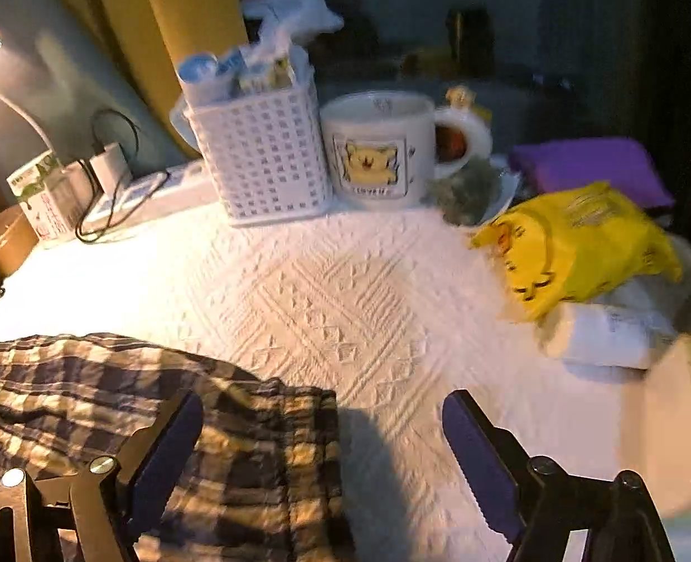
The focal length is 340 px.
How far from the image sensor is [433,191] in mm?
251

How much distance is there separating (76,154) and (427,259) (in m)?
0.427

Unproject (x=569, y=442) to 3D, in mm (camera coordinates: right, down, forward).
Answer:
(116, 79, 134)

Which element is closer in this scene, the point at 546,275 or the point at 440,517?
the point at 440,517

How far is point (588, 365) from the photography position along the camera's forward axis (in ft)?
0.527

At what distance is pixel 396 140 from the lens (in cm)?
24.1

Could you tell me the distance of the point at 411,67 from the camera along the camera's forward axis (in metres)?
0.431

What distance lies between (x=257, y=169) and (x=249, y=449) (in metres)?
0.205

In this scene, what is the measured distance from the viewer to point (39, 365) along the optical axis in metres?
0.184

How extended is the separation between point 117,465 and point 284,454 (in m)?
0.084

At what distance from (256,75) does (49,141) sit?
0.326 meters

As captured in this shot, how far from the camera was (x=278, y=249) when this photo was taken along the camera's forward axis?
0.264m

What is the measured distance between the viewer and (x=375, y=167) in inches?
10.14

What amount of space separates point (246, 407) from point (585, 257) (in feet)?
0.626

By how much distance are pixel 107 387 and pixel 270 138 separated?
20.5 cm

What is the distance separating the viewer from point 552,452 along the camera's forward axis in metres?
0.133

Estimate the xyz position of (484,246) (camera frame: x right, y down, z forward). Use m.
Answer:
(0.102, -0.026, 0.239)

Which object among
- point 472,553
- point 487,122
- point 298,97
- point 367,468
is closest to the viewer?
point 472,553

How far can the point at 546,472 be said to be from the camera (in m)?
0.065

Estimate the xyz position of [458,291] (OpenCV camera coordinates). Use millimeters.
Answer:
(73, 6, 215)

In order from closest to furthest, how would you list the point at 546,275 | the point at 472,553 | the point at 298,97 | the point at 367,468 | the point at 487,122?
the point at 472,553, the point at 367,468, the point at 546,275, the point at 298,97, the point at 487,122

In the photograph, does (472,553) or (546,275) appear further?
(546,275)

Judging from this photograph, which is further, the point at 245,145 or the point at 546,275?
the point at 245,145
